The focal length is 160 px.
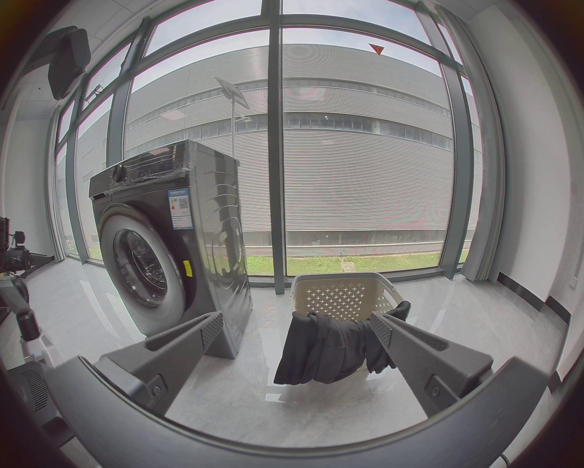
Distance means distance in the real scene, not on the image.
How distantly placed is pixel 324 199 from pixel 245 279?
2.233ft

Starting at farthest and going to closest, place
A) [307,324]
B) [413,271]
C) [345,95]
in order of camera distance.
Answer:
[413,271]
[345,95]
[307,324]

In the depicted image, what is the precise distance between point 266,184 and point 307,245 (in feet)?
1.613

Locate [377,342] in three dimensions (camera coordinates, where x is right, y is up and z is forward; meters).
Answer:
(0.252, -0.321, 0.376)

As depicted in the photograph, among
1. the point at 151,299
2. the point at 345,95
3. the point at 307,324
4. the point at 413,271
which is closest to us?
the point at 307,324

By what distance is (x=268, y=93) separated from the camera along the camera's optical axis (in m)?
0.688

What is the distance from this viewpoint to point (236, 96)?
78.2 centimetres

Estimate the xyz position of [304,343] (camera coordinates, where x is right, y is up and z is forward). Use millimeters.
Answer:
(34, -303, 381)

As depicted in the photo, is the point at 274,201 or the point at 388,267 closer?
the point at 274,201

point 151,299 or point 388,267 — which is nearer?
point 151,299

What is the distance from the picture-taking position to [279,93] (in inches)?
27.24

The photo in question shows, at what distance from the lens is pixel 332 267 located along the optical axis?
114.5cm

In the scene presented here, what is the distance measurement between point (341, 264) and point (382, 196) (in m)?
0.571

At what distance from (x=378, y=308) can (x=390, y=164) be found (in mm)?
915

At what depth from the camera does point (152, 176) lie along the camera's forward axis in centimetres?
32.4

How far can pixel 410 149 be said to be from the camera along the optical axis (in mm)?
879

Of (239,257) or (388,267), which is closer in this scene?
(239,257)

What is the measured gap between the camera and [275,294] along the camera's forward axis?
1043mm

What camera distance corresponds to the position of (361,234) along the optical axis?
3.516 ft

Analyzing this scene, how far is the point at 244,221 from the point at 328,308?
0.746m

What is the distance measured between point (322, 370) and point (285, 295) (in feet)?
2.258

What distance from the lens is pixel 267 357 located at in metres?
0.585

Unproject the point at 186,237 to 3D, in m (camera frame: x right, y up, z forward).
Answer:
(-0.288, -0.010, 0.384)
